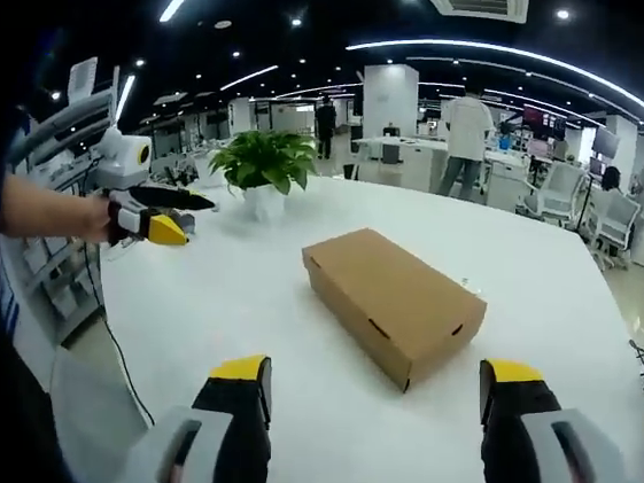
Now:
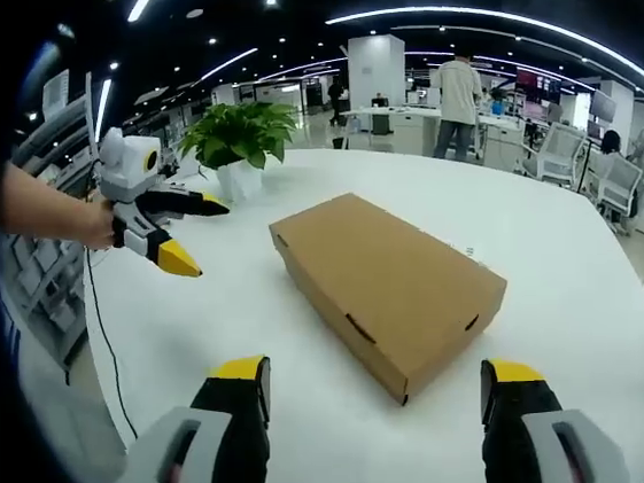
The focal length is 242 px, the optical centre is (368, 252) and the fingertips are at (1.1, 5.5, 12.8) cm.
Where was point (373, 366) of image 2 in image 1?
[382, 361]
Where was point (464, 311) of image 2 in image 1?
[452, 321]
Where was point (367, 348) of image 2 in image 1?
[381, 344]
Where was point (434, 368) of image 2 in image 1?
[432, 366]
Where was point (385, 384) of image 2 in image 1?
[390, 376]
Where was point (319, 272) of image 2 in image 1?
[348, 288]
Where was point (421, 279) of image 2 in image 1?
[423, 297]
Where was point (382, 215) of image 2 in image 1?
[395, 248]
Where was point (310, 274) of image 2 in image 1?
[340, 289]
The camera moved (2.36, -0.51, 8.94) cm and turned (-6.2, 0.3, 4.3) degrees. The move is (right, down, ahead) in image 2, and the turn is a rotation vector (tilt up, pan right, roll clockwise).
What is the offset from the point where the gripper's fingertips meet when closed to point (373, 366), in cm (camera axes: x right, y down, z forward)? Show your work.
Match in image 1: (382, 361)
Lens distortion: small
Without the rotation = (382, 361) rotated by (6.2, -0.3, -4.3) degrees = (387, 330)
Parallax in y = 330 - 366 = -36 px
Pixels from centre = 330 - 252 = 78 px
Depth = (focal length * move down - pixels from centre * move ahead) / parallax = (242 * (-0.51) - 78 * 8.94) / (-36) = (-123.42 - 697.32) / (-36) = -820.74 / (-36) = 22.8 cm
Right of the camera ~ 0.5 cm
Down from the camera ~ 11.7 cm
From the fingertips = (right, down, depth) - fingertips = (0.5, 11.7, 22.8) - (1.1, 5.5, 12.8) = (-0.6, 6.2, 10.0) cm
Would closing now pinch that exact spot? no
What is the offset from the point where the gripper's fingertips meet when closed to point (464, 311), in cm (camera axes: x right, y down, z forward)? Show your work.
Match in image 1: (452, 321)
Lens distortion: too large to triangulate
Estimated depth ~ 20.1 cm
Right of the camera ~ 8.6 cm
Down from the camera ~ 5.3 cm
From the fingertips = (right, down, depth) - fingertips = (8.6, 5.3, 20.1) - (1.1, 5.5, 12.8) = (7.5, -0.2, 7.3) cm
Would closing now pinch that exact spot? no
